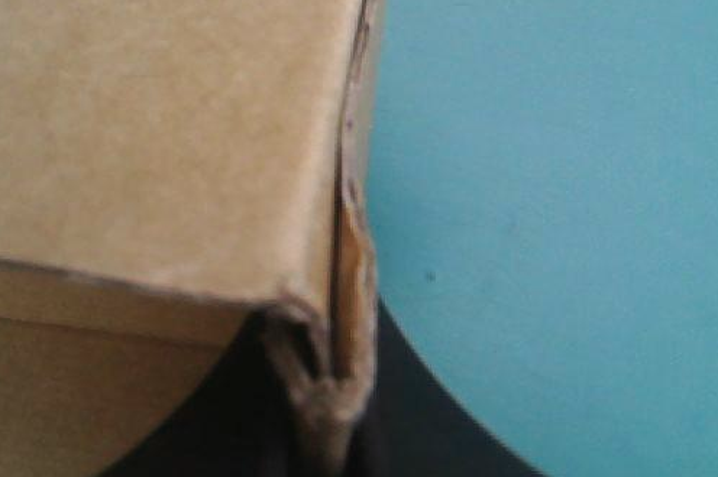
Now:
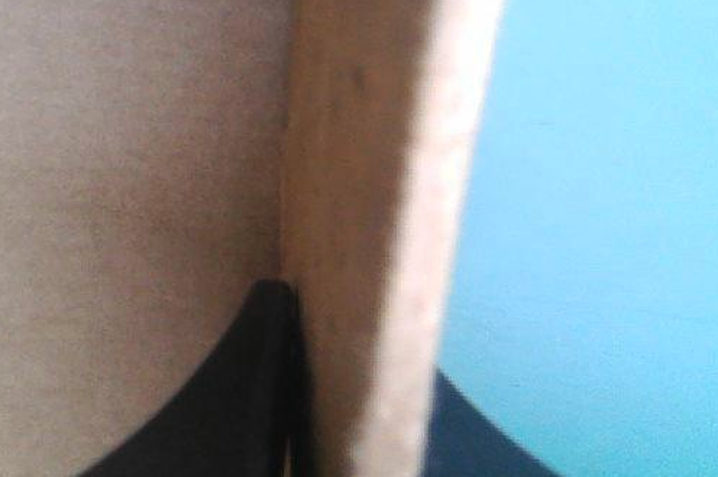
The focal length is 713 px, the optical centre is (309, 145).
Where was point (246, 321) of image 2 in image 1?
on the gripper
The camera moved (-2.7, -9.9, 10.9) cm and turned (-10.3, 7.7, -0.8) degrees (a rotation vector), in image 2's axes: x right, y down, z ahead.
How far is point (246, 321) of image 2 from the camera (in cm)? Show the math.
Same point in image 1: it moves with the camera, so can't triangulate
Depth by eye ~ 10.2 cm
